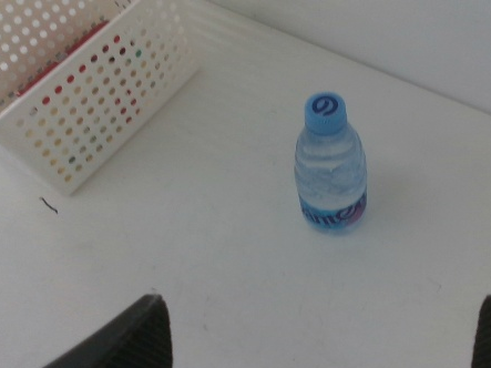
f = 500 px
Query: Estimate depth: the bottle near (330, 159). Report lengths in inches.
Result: 15.8 in
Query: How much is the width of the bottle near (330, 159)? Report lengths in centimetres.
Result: 6.0 cm
